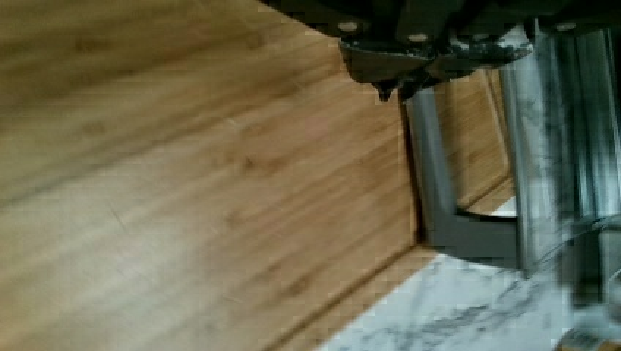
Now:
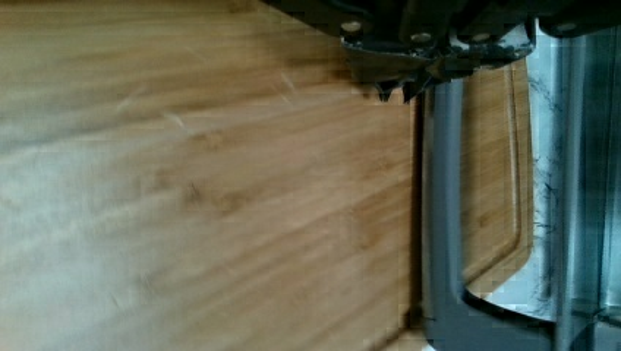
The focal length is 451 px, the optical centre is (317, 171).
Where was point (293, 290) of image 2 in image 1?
[325, 219]
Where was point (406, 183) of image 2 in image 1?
[399, 138]
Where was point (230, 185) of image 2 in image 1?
[270, 155]
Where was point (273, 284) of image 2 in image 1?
[310, 216]
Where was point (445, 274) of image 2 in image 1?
[436, 196]
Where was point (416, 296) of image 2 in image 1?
[420, 218]
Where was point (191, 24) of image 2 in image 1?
[228, 60]
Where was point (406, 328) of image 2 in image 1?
[417, 243]
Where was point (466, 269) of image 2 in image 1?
[464, 196]
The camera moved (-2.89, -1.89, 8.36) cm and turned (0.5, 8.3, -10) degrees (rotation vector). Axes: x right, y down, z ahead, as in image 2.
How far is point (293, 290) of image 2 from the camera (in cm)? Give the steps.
Match in image 1: (325, 219)
Lens distortion: small
Without the rotation = (325, 219) rotated by (-0.5, -8.3, 10) degrees = (251, 218)
Shift in y = 218 − 290 = -72 px
Pixels from centre = 218 − 171 = 47 px
Depth = (focal length × move down − pixels from centre × move ahead) ÷ shift = (451 × (-1.89) − 47 × 8.36) ÷ (-72) = (-852.39 − 392.92) ÷ (-72) = -1245.31 ÷ (-72) = 17.3 cm
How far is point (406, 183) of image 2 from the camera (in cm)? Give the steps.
Match in image 1: (399, 138)
Lens distortion: small
Without the rotation = (399, 138) rotated by (-0.5, -8.3, 10) degrees = (337, 151)
Shift in x = 337 − 406 = -69 px
Pixels from centre = 337 − 317 = 20 px
Depth = (focal length × move right − pixels from centre × move ahead) ÷ shift = (451 × (-2.89) − 20 × 8.36) ÷ (-69) = (-1303.39 − 167.2) ÷ (-69) = -1470.59 ÷ (-69) = 21.3 cm
